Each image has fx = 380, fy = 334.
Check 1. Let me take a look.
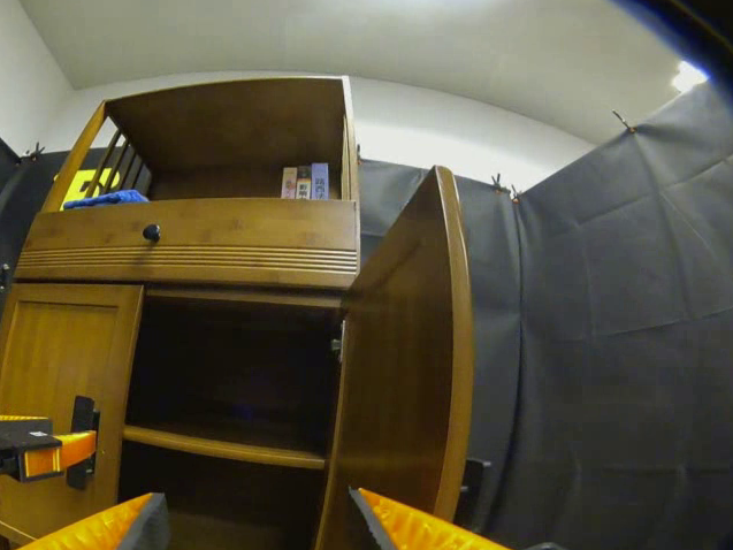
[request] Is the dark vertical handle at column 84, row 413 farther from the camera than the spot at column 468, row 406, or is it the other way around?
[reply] the dark vertical handle at column 84, row 413
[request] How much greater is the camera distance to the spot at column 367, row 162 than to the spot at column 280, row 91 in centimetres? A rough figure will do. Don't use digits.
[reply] fifty-seven centimetres
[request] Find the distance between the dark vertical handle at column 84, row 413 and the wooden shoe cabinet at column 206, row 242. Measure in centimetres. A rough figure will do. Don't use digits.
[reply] thirty-one centimetres
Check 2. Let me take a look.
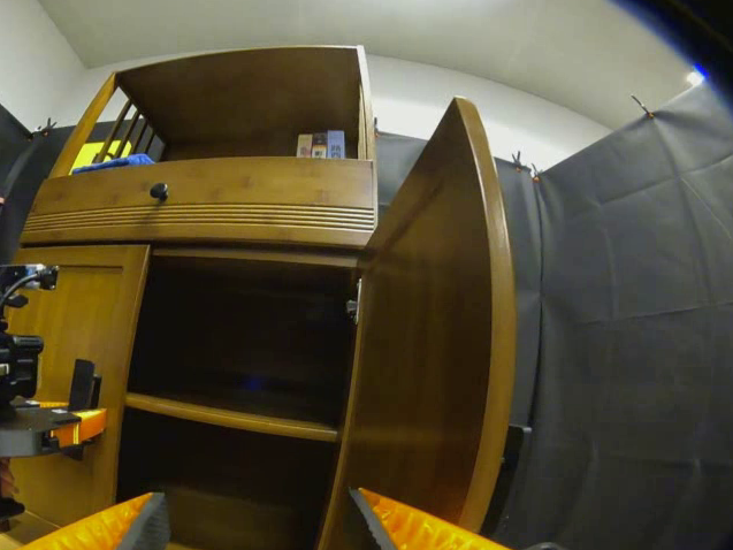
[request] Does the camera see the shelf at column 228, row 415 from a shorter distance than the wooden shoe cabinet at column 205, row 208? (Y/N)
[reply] Y
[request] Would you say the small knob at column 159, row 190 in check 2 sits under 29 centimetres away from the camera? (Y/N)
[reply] N
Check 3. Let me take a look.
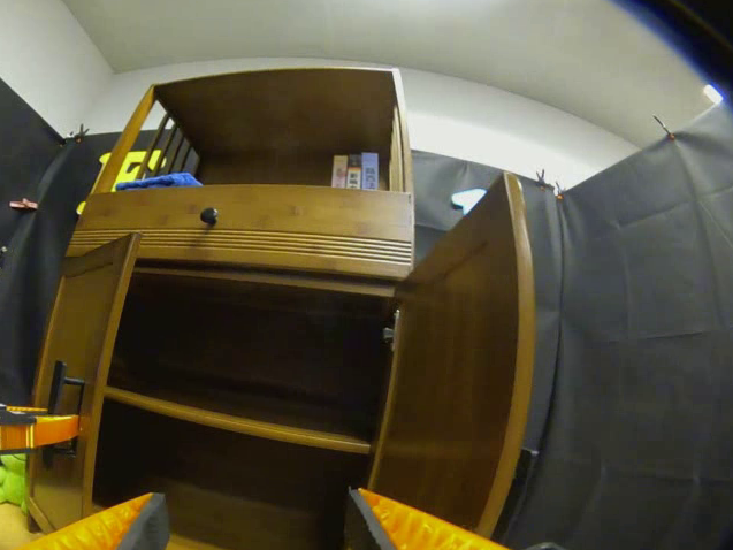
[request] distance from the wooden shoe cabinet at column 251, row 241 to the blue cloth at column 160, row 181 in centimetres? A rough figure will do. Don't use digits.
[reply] twenty-eight centimetres
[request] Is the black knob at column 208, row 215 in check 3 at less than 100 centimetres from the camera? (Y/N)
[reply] Y
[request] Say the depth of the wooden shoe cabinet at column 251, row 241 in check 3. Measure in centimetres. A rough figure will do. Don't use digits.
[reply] fifty centimetres
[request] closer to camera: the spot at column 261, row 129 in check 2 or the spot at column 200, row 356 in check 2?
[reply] the spot at column 200, row 356 in check 2
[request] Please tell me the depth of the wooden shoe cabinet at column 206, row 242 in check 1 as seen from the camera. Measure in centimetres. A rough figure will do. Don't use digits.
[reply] forty-seven centimetres
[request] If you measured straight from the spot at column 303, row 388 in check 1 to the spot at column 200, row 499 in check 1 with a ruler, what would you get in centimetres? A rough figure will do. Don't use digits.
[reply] thirty-seven centimetres
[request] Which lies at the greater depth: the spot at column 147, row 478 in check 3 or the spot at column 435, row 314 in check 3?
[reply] the spot at column 147, row 478 in check 3
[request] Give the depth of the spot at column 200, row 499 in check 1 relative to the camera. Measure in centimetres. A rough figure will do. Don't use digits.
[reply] fifty-nine centimetres
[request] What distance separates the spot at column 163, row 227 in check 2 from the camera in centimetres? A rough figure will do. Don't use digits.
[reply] forty-three centimetres
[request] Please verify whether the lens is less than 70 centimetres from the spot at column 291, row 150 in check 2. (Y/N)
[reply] N
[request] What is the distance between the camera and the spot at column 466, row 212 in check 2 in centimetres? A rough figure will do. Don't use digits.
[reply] sixteen centimetres
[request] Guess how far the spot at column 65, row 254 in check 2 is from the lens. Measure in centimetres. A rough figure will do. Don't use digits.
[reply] forty-one centimetres
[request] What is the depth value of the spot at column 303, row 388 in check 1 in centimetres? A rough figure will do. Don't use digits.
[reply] seventy-four centimetres
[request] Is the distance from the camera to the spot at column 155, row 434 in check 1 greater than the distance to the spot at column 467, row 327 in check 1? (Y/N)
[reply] Y
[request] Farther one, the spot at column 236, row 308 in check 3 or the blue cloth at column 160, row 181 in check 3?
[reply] the spot at column 236, row 308 in check 3
